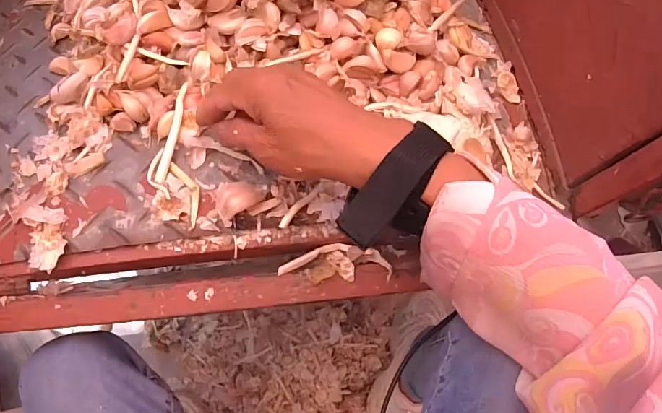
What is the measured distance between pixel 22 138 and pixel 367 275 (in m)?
0.320

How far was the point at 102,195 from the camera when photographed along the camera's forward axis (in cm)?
31.2

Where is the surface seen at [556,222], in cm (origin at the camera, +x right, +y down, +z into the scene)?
(12.5, 0.3, 22.3)

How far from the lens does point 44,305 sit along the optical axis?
27.6 centimetres

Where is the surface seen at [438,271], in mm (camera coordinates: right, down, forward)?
(65, 37, 262)

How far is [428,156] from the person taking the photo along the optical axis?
236 millimetres

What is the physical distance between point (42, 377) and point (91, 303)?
0.241 ft

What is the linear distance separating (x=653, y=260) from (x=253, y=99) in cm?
57.2

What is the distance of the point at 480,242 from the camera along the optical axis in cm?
22.7

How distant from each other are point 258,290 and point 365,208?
0.125m

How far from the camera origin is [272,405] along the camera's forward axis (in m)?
0.603

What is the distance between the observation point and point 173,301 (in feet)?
0.983

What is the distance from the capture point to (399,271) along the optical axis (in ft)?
1.129

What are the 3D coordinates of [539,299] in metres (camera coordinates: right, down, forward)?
(0.113, 0.043, 0.216)

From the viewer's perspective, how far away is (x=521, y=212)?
0.727ft

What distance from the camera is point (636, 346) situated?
18.5 cm

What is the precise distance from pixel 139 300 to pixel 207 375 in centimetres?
41.1
